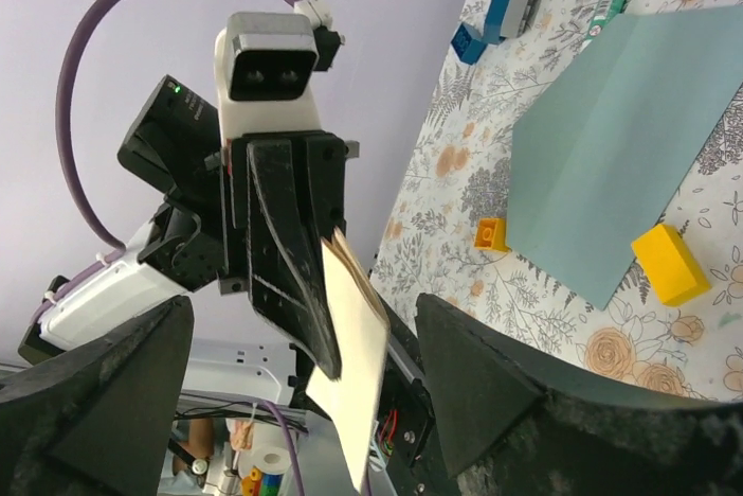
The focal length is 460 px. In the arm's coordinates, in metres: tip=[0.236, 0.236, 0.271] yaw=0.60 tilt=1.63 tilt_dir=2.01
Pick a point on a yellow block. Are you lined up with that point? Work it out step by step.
Yellow block: pixel (673, 272)
Spot straight below the gripper: right of the image
Error right in the image ≈ -0.008 m
Error up in the image ≈ 0.107 m
Image right, in the arm's axes = (cos(yaw), sin(yaw)) = (cos(0.60), sin(0.60)) = (0.825, 0.565)
Image up, in the arm's axes = (-sin(yaw), cos(yaw)) = (-0.565, 0.825)
Move = error right × image right + error up × image up = -0.008 × (0.825, 0.565) + 0.107 × (-0.565, 0.825) = (-0.067, 0.084) m
Goal = tip + move = (0.236, 0.236) + (-0.067, 0.084) = (0.169, 0.320) m
Distance to move = √((-0.067)² + 0.084²) = 0.107 m
Lined up (within 0.02 m)? 0.107 ≥ 0.02, so no
